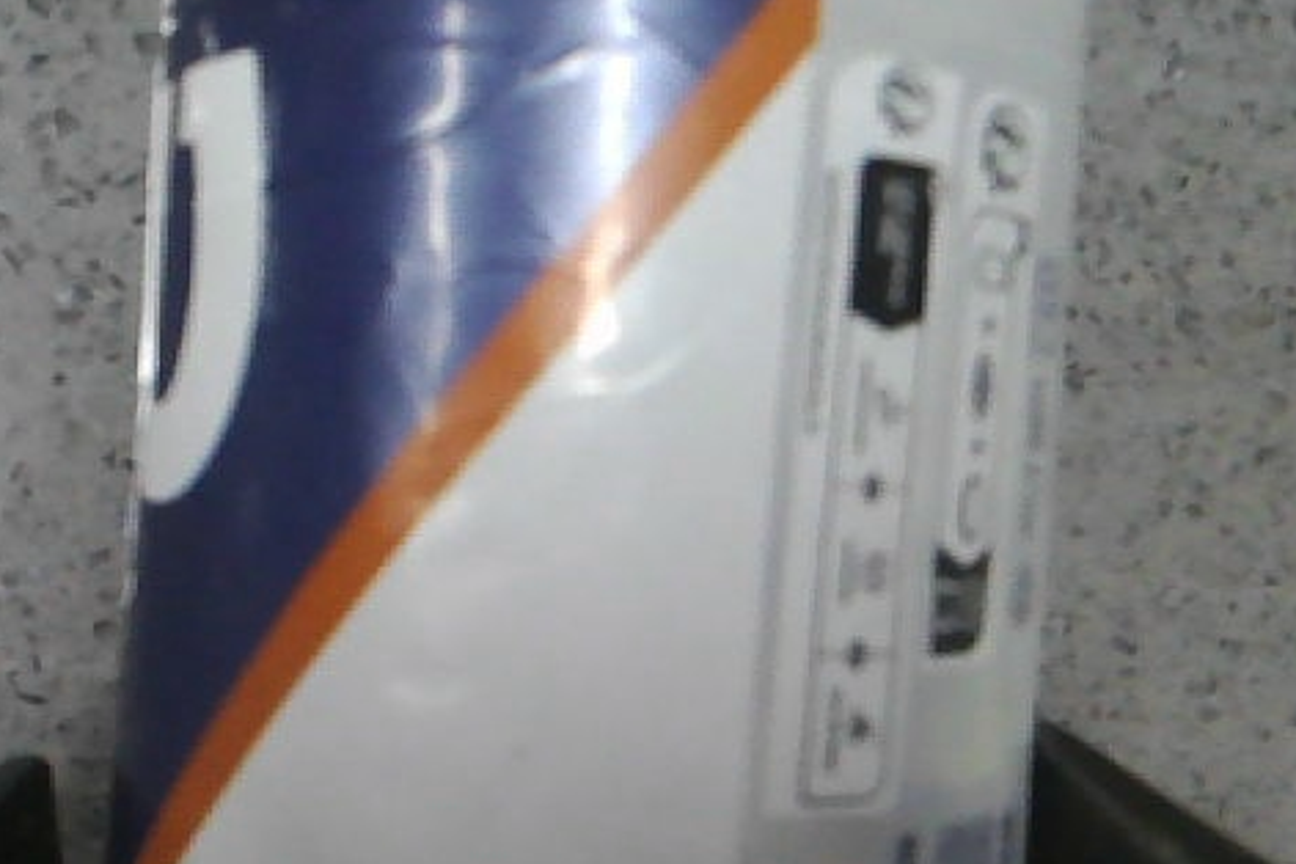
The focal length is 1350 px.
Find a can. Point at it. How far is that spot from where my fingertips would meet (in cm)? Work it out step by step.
Where the fingertips would meet: pixel (537, 840), depth ≈ 11.7 cm
Can: pixel (601, 370), depth ≈ 7.6 cm
Forward = object depth - fingertip depth = 7.6 - 11.7 = -4.1 cm
Right of the fingertips ≈ 0.3 cm
Down from the fingertips ≈ -3.8 cm
Total distance = sqrt(forward^2 + right^2 + down^2) = sqrt((-4.1)^2 + 0.3^2 + (-3.8)^2) = 5.6 cm
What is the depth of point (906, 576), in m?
0.084
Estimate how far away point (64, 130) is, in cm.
13.8
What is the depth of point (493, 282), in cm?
7.6
